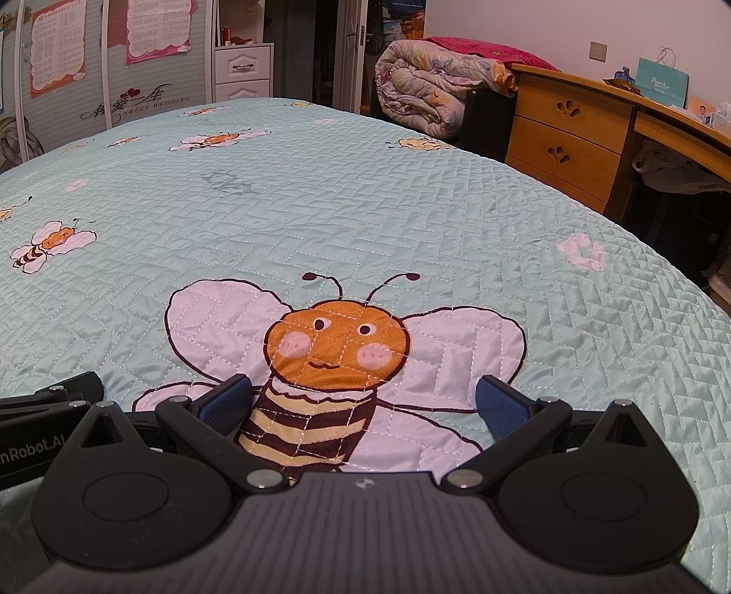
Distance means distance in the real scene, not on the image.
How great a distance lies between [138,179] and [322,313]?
403 millimetres

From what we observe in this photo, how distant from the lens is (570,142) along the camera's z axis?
83.1 cm

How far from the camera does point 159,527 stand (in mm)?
38

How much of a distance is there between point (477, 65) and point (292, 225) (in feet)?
3.522

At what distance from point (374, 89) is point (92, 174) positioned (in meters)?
1.300

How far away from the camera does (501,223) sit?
0.915 ft

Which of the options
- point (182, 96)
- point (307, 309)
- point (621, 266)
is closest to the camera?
point (307, 309)

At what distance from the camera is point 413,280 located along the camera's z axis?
20.7 centimetres

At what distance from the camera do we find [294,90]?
12.492 ft

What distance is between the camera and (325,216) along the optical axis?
273mm

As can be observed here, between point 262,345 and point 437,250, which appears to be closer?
point 262,345

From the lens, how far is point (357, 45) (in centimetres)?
189.5

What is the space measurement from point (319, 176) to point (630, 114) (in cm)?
89.6

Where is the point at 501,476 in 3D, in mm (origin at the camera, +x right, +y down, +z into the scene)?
(27, 35, 57)

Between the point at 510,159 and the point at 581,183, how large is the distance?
292 mm

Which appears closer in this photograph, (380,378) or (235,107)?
(380,378)

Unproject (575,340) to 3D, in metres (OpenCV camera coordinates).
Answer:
(0.121, 0.024, 0.171)

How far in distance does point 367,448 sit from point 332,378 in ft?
0.125

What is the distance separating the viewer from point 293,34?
3325 millimetres

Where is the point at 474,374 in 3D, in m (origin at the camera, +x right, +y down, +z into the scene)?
(0.052, 0.037, 0.156)

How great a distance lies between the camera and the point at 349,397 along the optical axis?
0.476 ft

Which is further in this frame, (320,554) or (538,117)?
(538,117)

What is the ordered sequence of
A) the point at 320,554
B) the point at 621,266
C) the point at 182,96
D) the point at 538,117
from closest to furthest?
the point at 320,554
the point at 621,266
the point at 538,117
the point at 182,96
